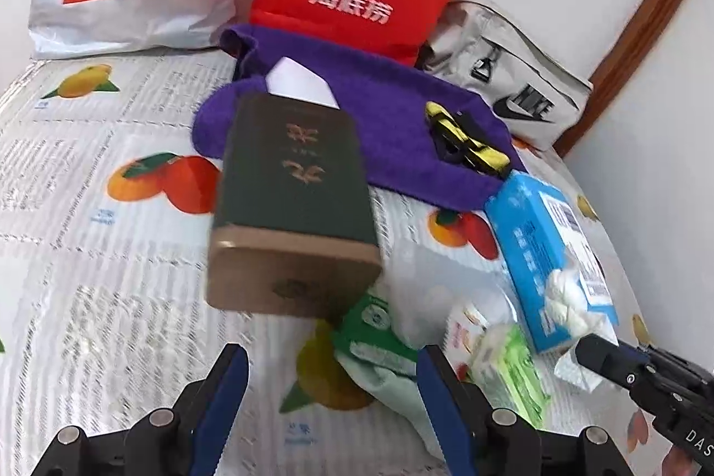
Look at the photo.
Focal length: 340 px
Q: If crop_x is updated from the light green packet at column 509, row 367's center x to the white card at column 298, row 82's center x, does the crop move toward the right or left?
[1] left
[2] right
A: [1] left
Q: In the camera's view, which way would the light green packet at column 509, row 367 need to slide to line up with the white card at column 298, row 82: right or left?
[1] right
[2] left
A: [2] left
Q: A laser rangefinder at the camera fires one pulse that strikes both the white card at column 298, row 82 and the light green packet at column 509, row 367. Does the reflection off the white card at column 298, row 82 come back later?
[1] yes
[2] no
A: [1] yes
